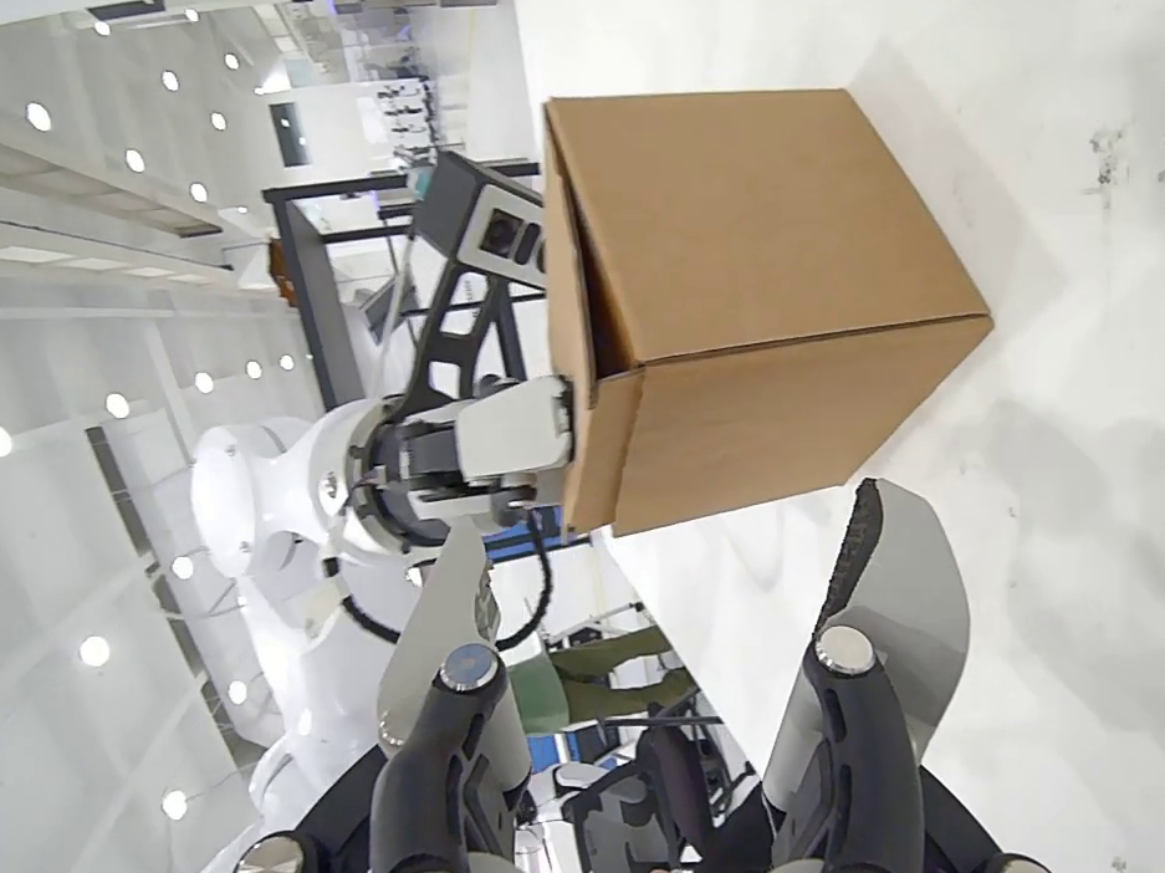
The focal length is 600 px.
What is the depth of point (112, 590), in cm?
373.3
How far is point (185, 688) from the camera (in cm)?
416.5
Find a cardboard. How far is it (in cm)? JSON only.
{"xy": [759, 296], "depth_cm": 11.7}
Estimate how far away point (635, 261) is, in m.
0.12
